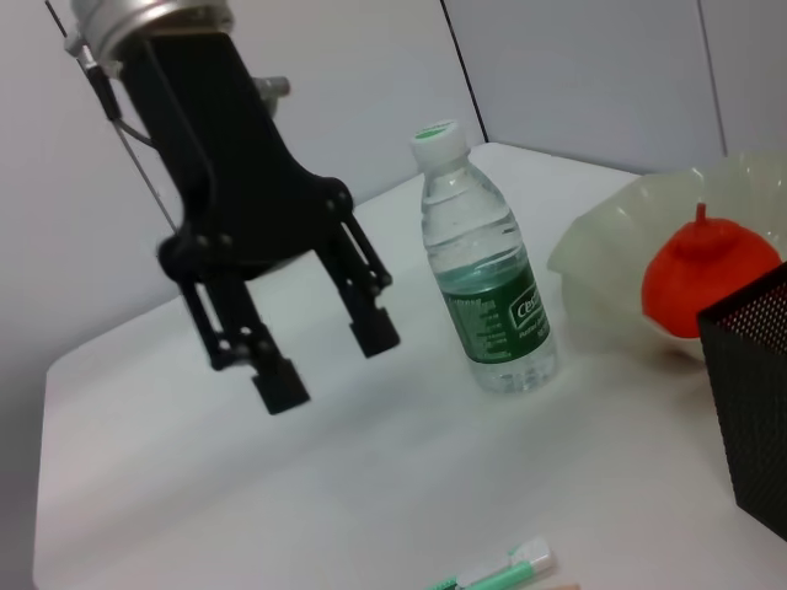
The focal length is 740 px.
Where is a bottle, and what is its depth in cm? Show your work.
Position in the image: (476, 252)
Endpoints: (434, 125), (522, 390)
Size in pixels = sqrt((522 - 434)**2 + (390 - 125)**2) = 279 px
Actual size ~ 17.8 cm
Distance = focal length * actual size / size in pixels = 740 * 17.8 / 279 = 47.2 cm
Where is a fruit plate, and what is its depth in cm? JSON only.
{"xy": [603, 257], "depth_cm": 52.6}
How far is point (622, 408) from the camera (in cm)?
44.1
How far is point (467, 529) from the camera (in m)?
0.403
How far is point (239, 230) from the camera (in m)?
0.316
